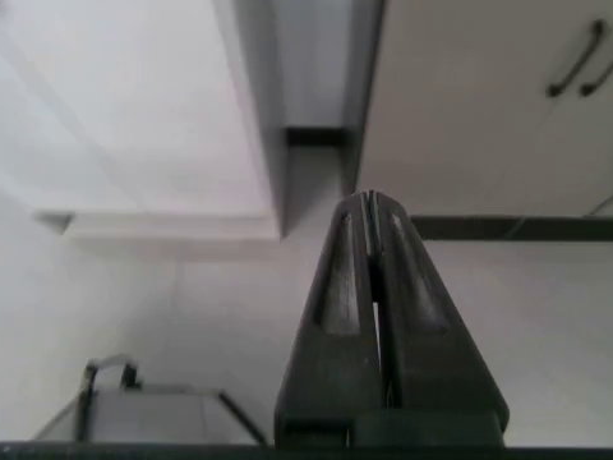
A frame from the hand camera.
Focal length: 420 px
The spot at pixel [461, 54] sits 53 centimetres from the camera.
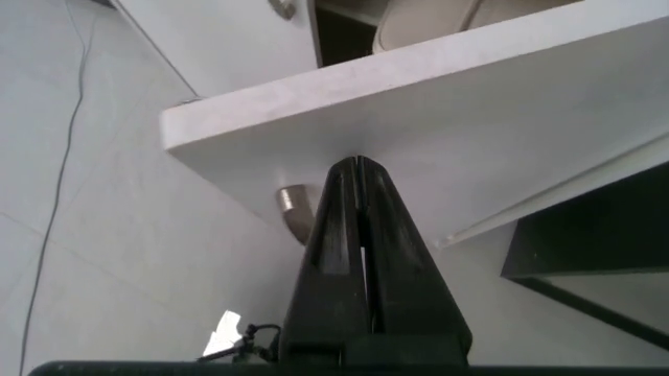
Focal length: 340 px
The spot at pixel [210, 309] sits 94 centimetres from the camera.
